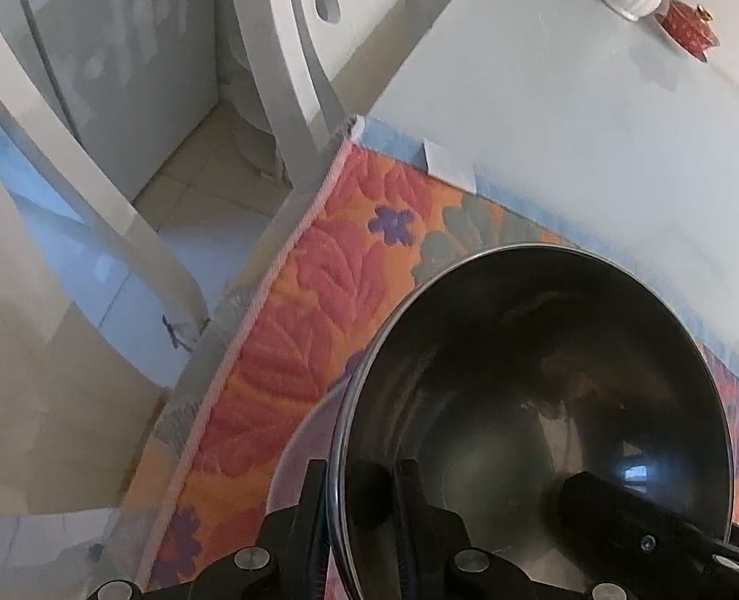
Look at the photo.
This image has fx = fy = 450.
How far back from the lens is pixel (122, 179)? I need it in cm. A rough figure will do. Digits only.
91
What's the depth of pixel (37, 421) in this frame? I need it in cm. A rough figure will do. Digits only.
28
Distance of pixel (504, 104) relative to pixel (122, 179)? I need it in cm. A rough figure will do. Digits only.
90
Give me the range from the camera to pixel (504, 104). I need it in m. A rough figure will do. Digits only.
0.34
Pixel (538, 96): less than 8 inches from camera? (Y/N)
N.
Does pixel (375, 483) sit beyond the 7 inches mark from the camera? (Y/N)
N.
